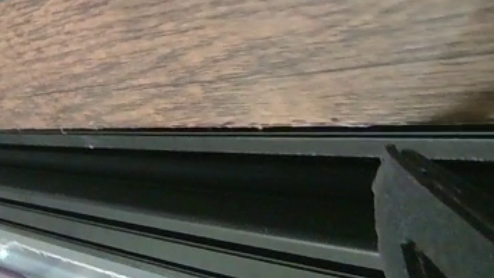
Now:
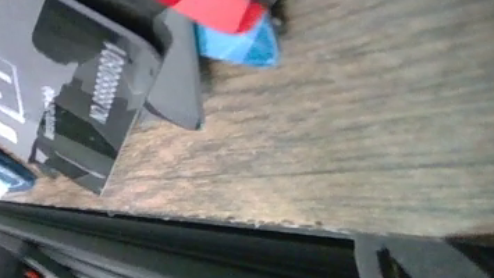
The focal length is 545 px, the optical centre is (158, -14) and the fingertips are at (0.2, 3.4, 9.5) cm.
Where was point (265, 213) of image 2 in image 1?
[277, 114]
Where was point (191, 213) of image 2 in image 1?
[179, 122]
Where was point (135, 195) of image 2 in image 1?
[114, 107]
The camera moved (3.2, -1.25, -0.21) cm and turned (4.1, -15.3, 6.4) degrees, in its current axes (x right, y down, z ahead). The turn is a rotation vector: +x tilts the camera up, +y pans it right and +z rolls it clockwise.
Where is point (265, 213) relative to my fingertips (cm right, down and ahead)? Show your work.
In image 1: (277, 114)
Lens distortion: small
Without the rotation = (277, 114) rotated by (-4.1, 15.3, -6.4) degrees = (466, 148)
Disparity in x = 466 - 265 = 201 px
Pixels from centre = 466 - 158 = 308 px
Depth = (focal length * move right - pixels from centre * move ahead) / disparity = (545 * 3.2 - 308 * (-0.21)) / 201 = (1744 - (-64.68)) / 201 = 1808.68 / 201 = 9.0 cm
Right of the camera = (x - centre x) * depth / focal length = (265 - 158) * 9.0 / 545 = 1.8 cm
Down from the camera = (y - centre y) * depth / focal length = (213 - (-14)) * 9.0 / 545 = 3.7 cm
Offset = (right, down, depth) - fingertips = (1.8, 3.7, 9.0) - (0.2, 3.4, 9.5) = (1.6, 0.3, -0.5) cm
Would closing now pinch that exact spot? yes
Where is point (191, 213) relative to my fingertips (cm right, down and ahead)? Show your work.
In image 1: (179, 122)
Lens distortion: small
Without the rotation = (179, 122) rotated by (-4.1, 15.3, -6.4) degrees = (351, 161)
Disparity in x = 351 - 191 = 160 px
Pixels from centre = 351 - 158 = 193 px
Depth = (focal length * move right - pixels from centre * move ahead) / disparity = (545 * 3.2 - 193 * (-0.21)) / 160 = (1744 - (-40.53)) / 160 = 1784.53 / 160 = 11.2 cm
Right of the camera = (x - centre x) * depth / focal length = (191 - 158) * 11.2 / 545 = 0.7 cm
Down from the camera = (y - centre y) * depth / focal length = (213 - (-14)) * 11.2 / 545 = 4.7 cm
Offset = (right, down, depth) - fingertips = (0.7, 4.7, 11.2) - (0.2, 3.4, 9.5) = (0.5, 1.3, 1.7) cm
Would closing now pinch that exact spot? maybe
